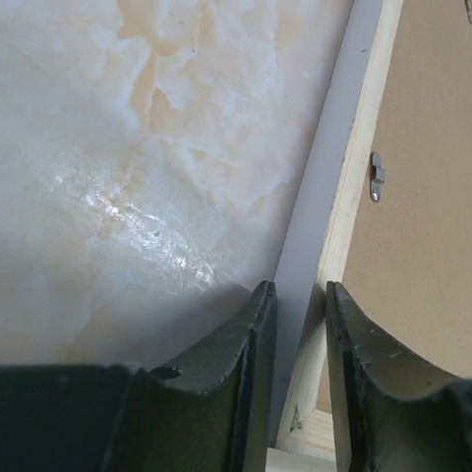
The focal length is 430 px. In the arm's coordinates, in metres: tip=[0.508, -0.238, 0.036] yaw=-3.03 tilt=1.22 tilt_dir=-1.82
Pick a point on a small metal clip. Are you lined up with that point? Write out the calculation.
Small metal clip: pixel (378, 174)
Where the gripper would land if it went straight down: (300, 291)
Offset right in the image ~ 0.053 m
Offset up in the image ~ 0.057 m
Image right, in the arm's axes = (cos(yaw), sin(yaw)) = (cos(-3.03), sin(-3.03)) = (-0.994, -0.111)
Image up, in the arm's axes = (-sin(yaw), cos(yaw)) = (0.111, -0.994)
Move = offset right * image right + offset up * image up = 0.053 * (-0.994, -0.111) + 0.057 * (0.111, -0.994) = (-0.046, -0.063) m
Goal = tip + move = (0.508, -0.238) + (-0.046, -0.063) = (0.462, -0.301) m
Distance to move = sqrt((-0.046)**2 + (-0.063)**2) = 0.078 m
Lined up (within 0.02 m)? 0.078 >= 0.02, so no
